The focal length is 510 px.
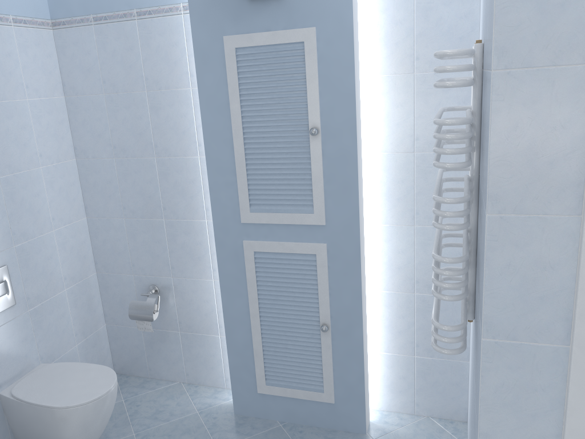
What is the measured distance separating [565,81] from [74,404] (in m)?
2.19

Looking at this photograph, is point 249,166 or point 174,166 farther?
point 174,166

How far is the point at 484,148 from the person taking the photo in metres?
1.36

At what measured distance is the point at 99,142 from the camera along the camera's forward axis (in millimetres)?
2701

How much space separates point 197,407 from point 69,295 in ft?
3.03

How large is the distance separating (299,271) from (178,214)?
2.53 feet

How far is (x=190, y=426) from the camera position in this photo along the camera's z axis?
102 inches

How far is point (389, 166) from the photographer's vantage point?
7.42ft

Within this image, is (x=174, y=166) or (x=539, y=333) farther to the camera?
(x=174, y=166)

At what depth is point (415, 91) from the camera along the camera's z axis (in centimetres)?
214

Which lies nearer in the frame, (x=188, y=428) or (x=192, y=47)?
(x=192, y=47)

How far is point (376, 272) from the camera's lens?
7.94 ft

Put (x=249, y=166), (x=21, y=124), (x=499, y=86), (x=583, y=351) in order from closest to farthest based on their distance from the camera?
(x=499, y=86) < (x=583, y=351) < (x=249, y=166) < (x=21, y=124)

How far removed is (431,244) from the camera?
230 cm

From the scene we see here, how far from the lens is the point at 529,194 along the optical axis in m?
1.18

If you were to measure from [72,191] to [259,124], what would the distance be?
48.3 inches

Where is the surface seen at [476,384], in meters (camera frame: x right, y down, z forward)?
(0.55, 0.50, 1.52)

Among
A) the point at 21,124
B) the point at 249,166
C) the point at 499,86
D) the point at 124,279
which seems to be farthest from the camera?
the point at 124,279

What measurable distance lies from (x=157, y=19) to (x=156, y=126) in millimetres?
504

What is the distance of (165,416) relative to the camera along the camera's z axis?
2.68m

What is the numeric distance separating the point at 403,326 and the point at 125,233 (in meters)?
1.57

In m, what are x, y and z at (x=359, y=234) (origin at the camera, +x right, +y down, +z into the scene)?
(0.29, 0.07, 2.18)

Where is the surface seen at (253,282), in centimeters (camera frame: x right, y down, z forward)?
(-19, 30, 240)
